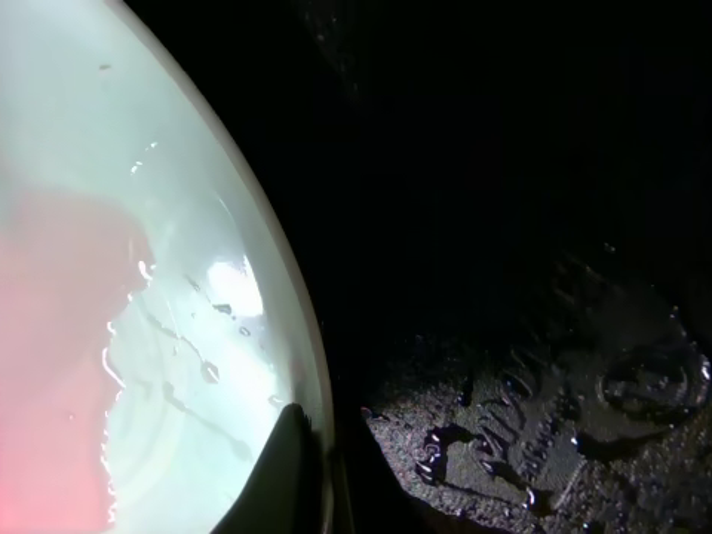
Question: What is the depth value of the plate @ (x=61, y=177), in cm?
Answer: 9.3 cm

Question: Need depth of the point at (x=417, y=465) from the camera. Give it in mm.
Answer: 105 mm

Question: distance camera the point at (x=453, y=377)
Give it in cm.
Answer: 9.6 cm

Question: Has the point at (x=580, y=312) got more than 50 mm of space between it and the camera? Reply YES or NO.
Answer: YES

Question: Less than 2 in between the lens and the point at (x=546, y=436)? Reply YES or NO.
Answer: NO

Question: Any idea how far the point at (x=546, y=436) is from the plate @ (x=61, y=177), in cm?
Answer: 11.1 cm

